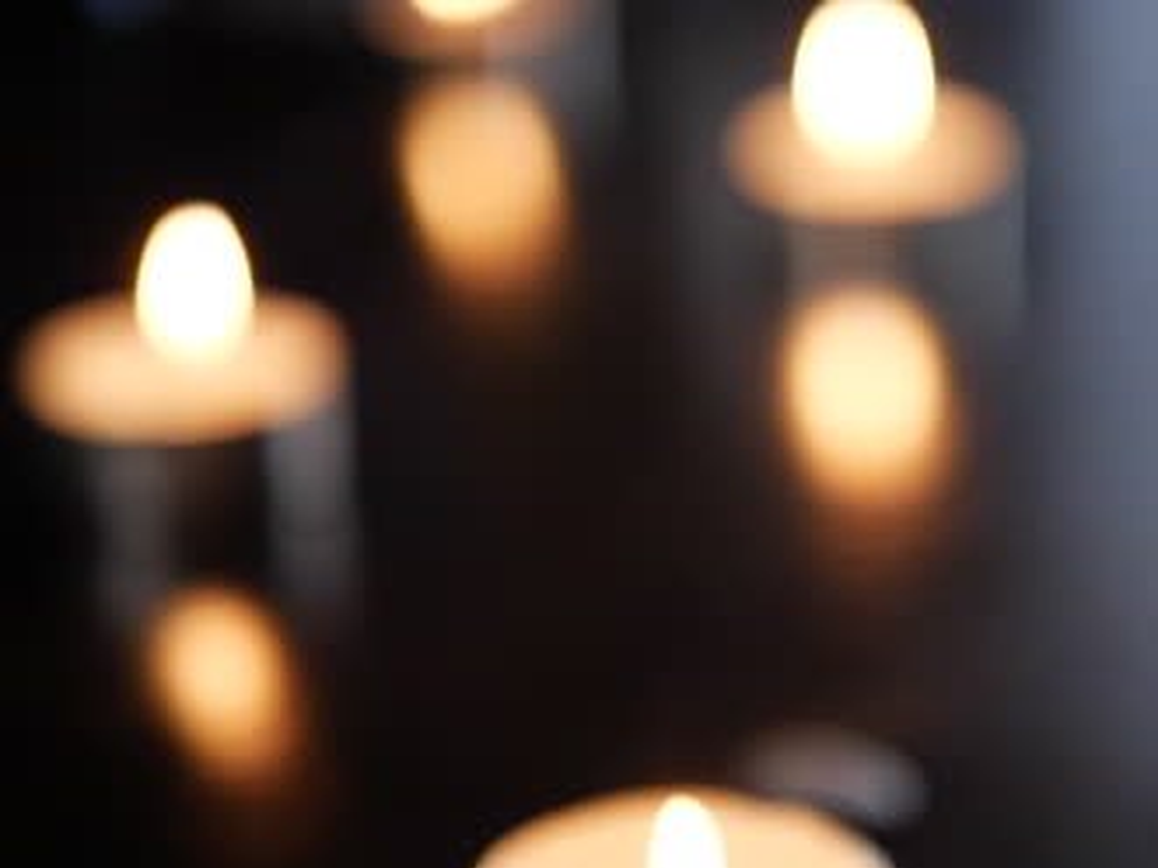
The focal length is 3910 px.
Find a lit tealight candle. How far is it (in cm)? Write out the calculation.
Location: (183, 348)
Edges: (19, 376), (337, 323)
Size in pixels = √((337 − 19)² + (376 − 323)²) = 322 px
Real size ≈ 3.8 cm
Distance = focal length × real size / size in pixels = 3910 × 3.8 / 322 = 46.1 cm
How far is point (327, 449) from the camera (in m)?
0.456
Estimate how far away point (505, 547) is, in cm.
44.3
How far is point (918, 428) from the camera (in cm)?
46.3
